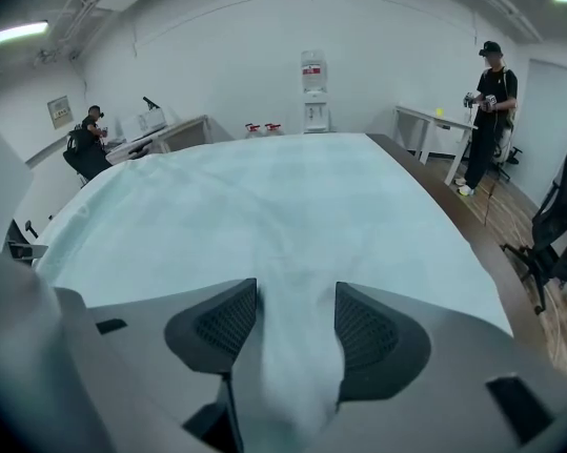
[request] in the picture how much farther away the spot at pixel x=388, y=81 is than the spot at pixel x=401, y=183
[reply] 1027mm
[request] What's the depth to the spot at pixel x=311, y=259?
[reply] 129mm
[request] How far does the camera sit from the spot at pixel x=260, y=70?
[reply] 1366mm
